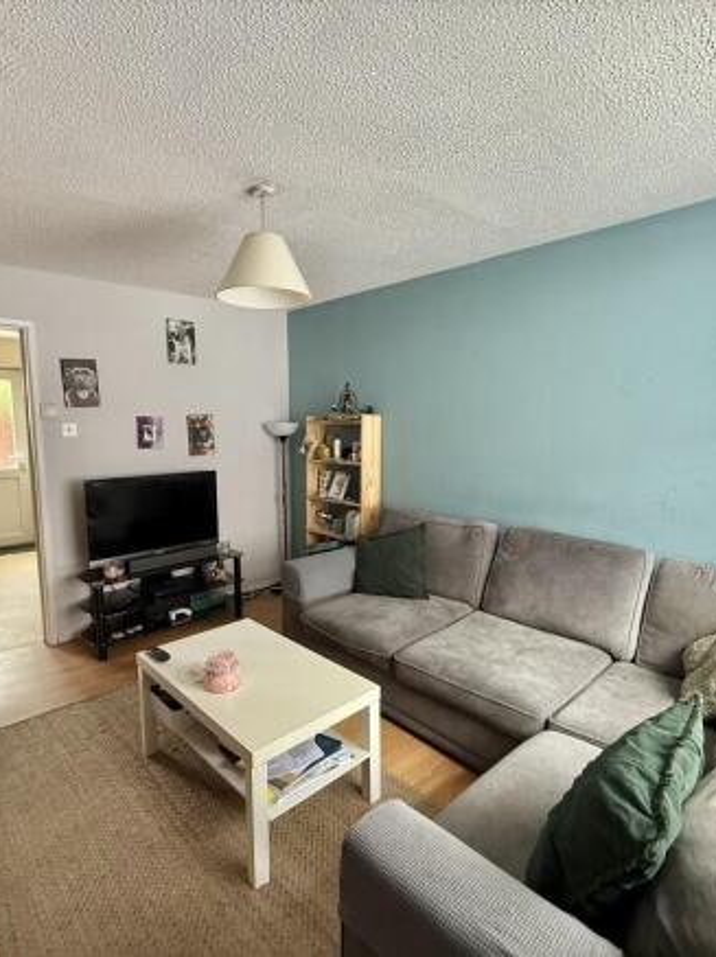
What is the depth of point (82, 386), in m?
3.32
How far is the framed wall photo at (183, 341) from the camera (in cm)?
376.1
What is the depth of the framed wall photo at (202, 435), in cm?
392.4
